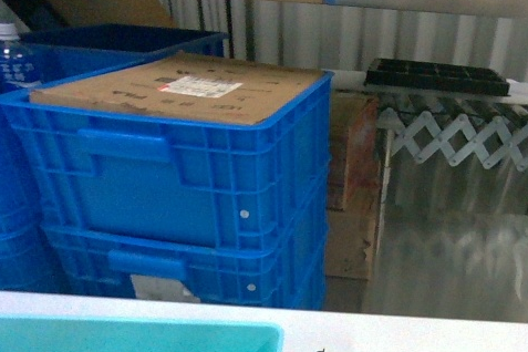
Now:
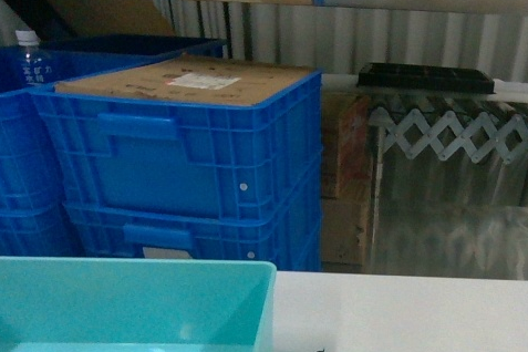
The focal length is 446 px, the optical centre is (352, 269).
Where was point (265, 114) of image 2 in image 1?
[270, 133]
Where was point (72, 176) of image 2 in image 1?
[51, 196]
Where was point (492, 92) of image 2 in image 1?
[506, 94]
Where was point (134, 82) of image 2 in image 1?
[123, 88]
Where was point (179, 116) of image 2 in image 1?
[172, 135]
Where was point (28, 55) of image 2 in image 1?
[7, 51]
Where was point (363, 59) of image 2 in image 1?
[370, 53]
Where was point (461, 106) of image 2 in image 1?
[473, 108]
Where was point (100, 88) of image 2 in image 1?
[83, 96]
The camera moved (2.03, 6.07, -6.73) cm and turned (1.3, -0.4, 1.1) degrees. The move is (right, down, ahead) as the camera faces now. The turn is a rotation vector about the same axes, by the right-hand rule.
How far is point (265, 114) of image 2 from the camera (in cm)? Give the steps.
Same point in image 1: (270, 133)
Lens distortion: small
Without the rotation = (270, 133) rotated by (-1.3, 0.4, -1.1) degrees = (271, 146)
Disparity in y = 146 − 114 = 32 px
Pixels from centre = 146 − 269 = -123 px
Depth = (focal length × move down − pixels from centre × move ahead) ÷ disparity = (446 × 6.07 − (-123) × (-6.73)) ÷ 32 = (2707.22 − 827.79) ÷ 32 = 1879.43 ÷ 32 = 58.7 cm
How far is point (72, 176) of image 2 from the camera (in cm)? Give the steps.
Same point in image 1: (51, 196)
Lens distortion: small
Without the rotation = (51, 196) rotated by (-1.3, 0.4, -1.1) degrees = (55, 212)
Disparity in y = 212 − 176 = 36 px
Pixels from centre = 212 − 269 = -57 px
Depth = (focal length × move down − pixels from centre × move ahead) ÷ disparity = (446 × 6.07 − (-57) × (-6.73)) ÷ 36 = (2707.22 − 383.61) ÷ 36 = 2323.61 ÷ 36 = 64.5 cm
